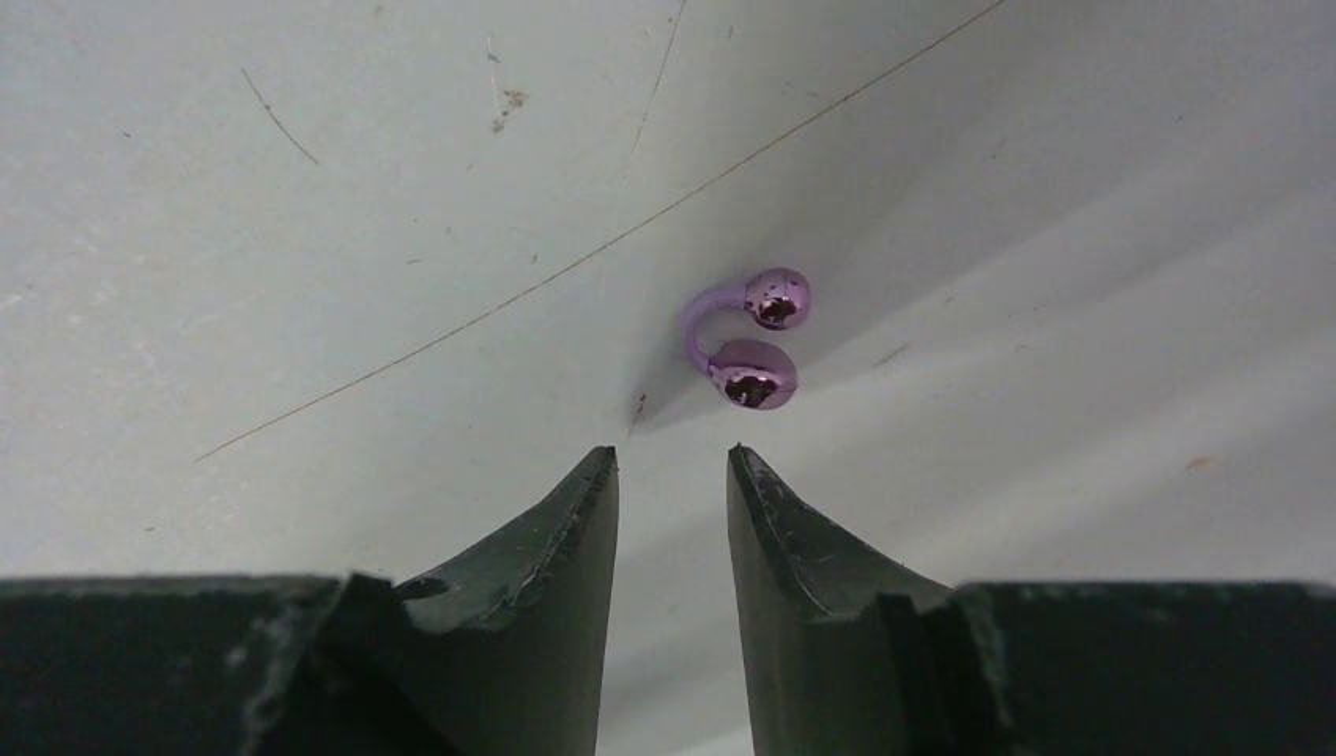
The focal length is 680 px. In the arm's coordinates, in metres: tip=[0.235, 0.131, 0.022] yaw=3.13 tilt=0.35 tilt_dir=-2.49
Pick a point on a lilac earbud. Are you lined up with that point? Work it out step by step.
Lilac earbud: at (749, 369)
Where the gripper would land: (655, 419)
Gap right in the picture ≈ 0.019 m
Gap up in the picture ≈ 0.018 m
Picture right, in the arm's axes = (cos(yaw), sin(yaw)) = (cos(3.13), sin(3.13)) = (-1.000, 0.012)
Picture up, in the arm's axes = (-sin(yaw), cos(yaw)) = (-0.012, -1.000)
Move = gap right × picture right + gap up × picture up = 0.019 × (-1.000, 0.012) + 0.018 × (-0.012, -1.000) = (-0.019, -0.018) m
Goal = tip + move = (0.235, 0.131) + (-0.019, -0.018) = (0.216, 0.113) m
Distance to move = √((-0.019)² + (-0.018)²) = 0.026 m
Lined up (within 0.02 m)? 0.026 ≥ 0.02, so no
